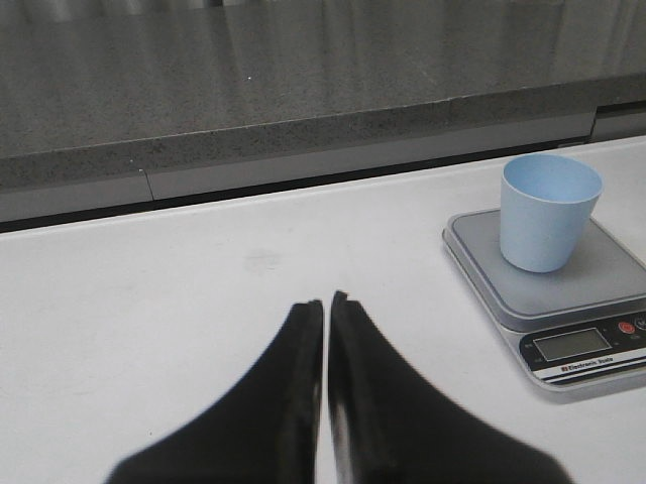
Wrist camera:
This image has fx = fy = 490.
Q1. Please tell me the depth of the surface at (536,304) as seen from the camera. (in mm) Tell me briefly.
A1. The estimated depth of the surface at (536,304) from the camera is 402 mm.

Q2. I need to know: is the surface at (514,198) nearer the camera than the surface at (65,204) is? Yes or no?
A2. yes

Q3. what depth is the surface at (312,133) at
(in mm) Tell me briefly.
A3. The z-distance from the camera to the surface at (312,133) is 585 mm.

